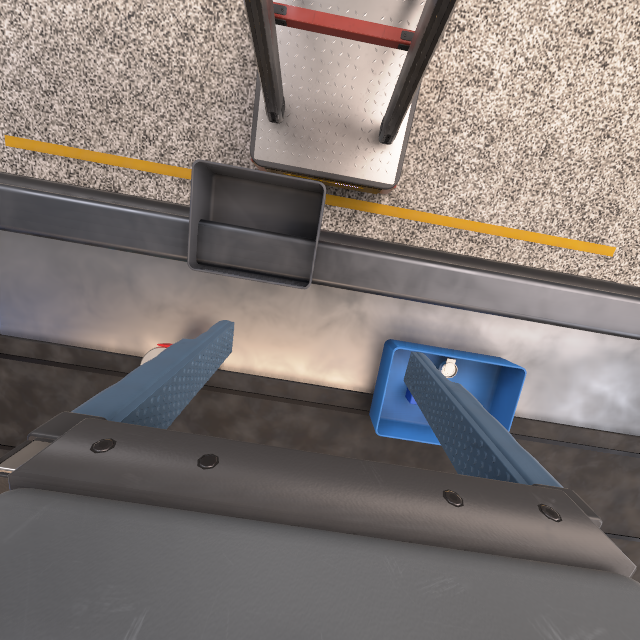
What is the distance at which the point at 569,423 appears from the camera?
49.3 centimetres

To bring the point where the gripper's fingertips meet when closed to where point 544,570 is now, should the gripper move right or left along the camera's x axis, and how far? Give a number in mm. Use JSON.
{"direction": "right", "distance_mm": 42}

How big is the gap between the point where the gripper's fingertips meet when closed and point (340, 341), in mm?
253

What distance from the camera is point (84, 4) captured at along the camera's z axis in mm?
1028

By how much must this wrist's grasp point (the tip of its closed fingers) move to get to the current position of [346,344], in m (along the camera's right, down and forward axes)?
(0.042, 0.017, 0.251)

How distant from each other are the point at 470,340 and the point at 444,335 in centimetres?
4.4

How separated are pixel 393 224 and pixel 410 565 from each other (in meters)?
1.287

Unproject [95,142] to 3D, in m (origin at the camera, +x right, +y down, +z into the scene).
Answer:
(-0.911, -0.721, 1.144)

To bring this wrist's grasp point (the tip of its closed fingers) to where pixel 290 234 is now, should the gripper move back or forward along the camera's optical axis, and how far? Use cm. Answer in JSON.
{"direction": "forward", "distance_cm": 19.6}

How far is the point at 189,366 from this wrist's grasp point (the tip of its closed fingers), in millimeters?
96

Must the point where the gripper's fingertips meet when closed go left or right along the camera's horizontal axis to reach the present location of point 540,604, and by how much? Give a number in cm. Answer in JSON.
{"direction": "right", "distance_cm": 3.6}

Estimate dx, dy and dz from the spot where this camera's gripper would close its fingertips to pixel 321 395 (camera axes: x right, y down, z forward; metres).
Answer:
(0.002, 0.103, 0.265)

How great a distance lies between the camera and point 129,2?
3.365 feet

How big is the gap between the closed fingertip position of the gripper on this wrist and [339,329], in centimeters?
24.7

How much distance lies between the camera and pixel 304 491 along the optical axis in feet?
0.204

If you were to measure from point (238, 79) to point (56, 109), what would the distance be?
0.736 meters

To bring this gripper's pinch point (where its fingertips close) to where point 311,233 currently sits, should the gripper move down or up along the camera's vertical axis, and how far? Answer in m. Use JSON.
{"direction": "up", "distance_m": 0.147}

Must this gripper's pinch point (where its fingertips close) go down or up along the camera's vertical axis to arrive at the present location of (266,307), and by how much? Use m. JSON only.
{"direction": "up", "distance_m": 0.043}

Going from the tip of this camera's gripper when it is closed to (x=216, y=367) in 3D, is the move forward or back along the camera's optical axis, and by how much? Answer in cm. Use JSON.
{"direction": "back", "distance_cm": 3.2}

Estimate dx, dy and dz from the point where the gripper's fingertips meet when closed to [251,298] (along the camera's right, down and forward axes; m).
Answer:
(-0.108, -0.057, 0.233)
